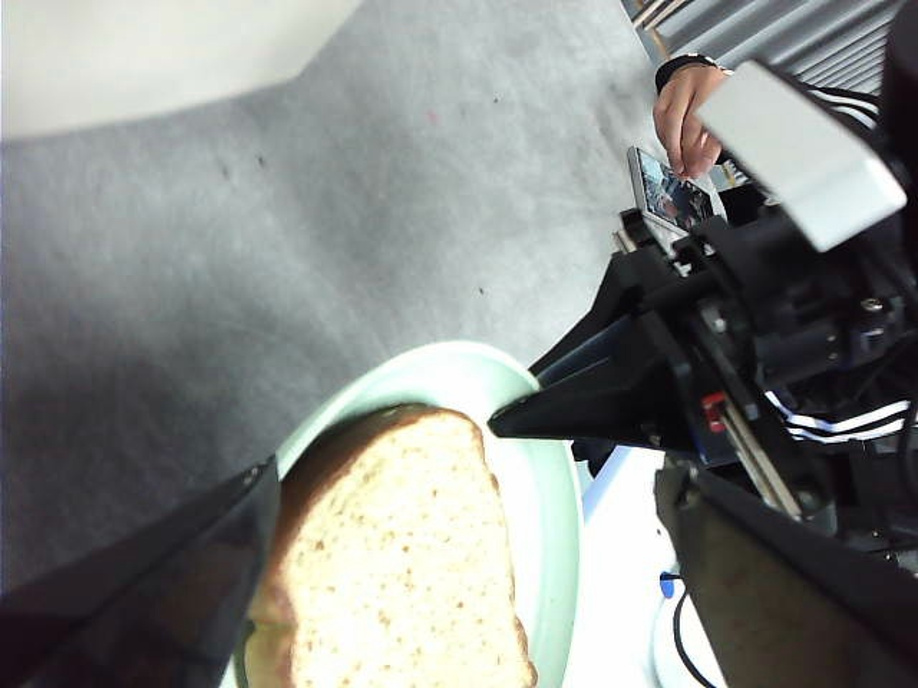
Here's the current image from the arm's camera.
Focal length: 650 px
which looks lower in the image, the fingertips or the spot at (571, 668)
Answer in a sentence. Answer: The spot at (571, 668) is lower in the image.
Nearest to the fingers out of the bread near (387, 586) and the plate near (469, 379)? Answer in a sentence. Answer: If you compare the bread near (387, 586) and the plate near (469, 379), the one nearest the gripper jaws is the bread.
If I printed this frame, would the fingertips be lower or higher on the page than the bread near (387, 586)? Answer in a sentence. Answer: The fingertips are higher in the frame.
